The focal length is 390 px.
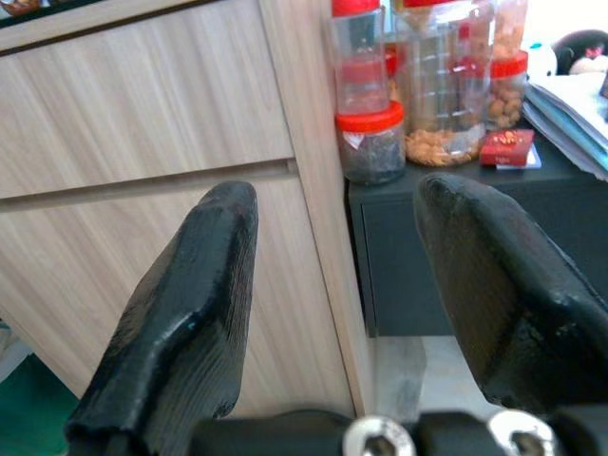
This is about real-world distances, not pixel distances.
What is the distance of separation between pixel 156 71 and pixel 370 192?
351mm

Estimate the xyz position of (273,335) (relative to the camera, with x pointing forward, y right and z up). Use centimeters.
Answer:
(54.4, -3.9, -16.2)

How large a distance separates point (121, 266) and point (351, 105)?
40.1 centimetres

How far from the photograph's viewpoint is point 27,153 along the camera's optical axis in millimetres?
429

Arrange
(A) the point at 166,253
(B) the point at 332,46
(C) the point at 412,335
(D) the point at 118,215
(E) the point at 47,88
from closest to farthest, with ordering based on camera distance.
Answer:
(A) the point at 166,253 → (E) the point at 47,88 → (D) the point at 118,215 → (B) the point at 332,46 → (C) the point at 412,335

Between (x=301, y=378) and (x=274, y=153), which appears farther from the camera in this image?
(x=301, y=378)

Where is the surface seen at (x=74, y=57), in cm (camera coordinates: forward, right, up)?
(35.7, -21.0, 15.2)

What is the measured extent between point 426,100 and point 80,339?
2.212ft

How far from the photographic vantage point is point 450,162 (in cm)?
61.1

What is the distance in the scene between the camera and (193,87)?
1.169 ft

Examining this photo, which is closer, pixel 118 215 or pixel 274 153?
pixel 274 153

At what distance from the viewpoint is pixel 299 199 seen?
408mm

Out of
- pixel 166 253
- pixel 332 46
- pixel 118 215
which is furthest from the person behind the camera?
pixel 332 46

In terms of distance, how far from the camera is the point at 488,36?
54.7 cm

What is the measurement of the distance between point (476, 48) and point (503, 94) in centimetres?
15.3

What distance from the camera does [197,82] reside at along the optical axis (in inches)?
13.89

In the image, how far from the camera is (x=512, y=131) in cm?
60.9

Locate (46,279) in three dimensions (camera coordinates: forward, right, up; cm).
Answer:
(55.4, -36.7, -8.5)

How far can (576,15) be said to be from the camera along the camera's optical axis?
75.2 centimetres

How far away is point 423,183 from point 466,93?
1.829 feet

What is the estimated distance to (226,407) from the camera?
6.8 centimetres

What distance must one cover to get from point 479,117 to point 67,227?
0.610 m

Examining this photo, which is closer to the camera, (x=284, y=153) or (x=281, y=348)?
(x=284, y=153)
